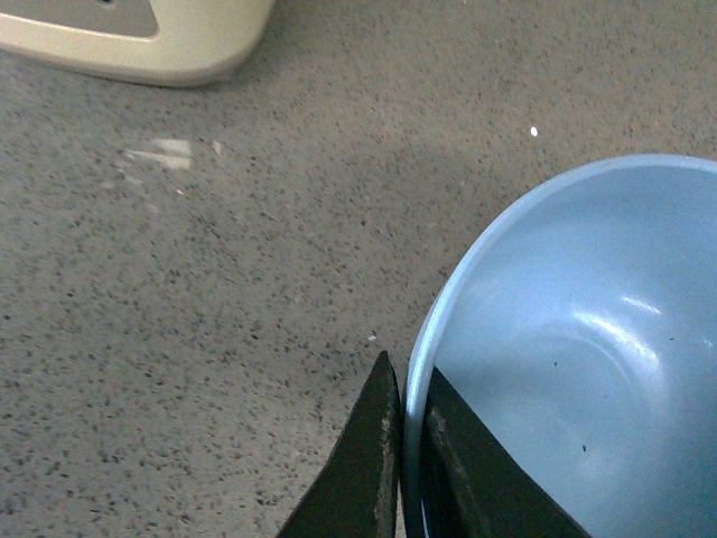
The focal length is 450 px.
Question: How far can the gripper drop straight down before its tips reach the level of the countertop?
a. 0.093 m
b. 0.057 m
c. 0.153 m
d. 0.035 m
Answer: a.

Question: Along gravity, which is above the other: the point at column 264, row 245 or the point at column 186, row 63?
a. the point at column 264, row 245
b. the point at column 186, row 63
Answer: b.

